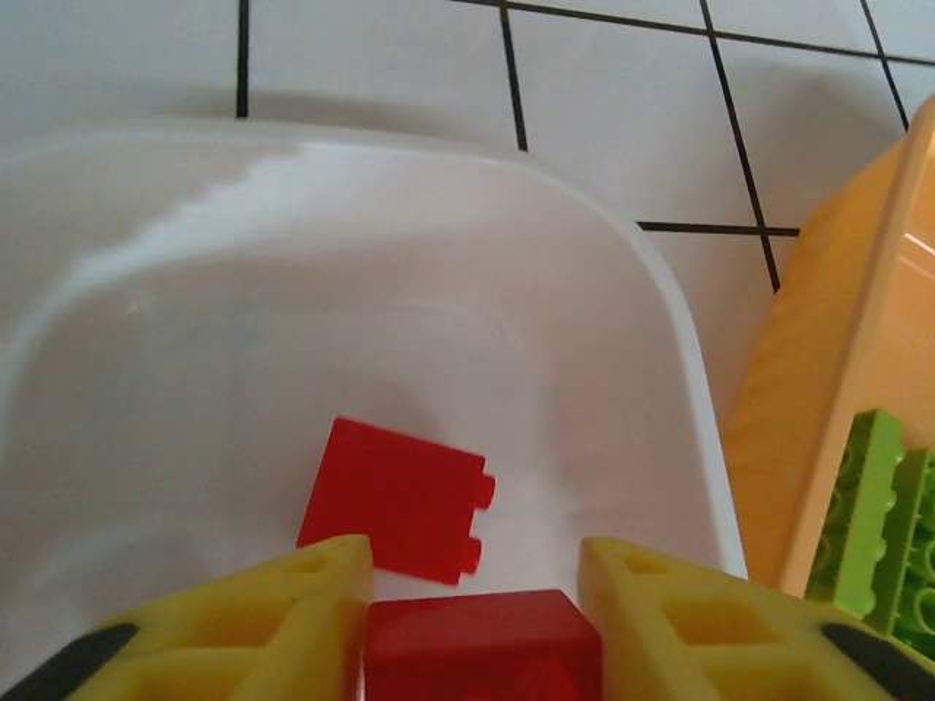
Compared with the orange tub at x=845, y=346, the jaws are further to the left in the image.
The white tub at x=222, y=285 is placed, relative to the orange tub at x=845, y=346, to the left in this shot.
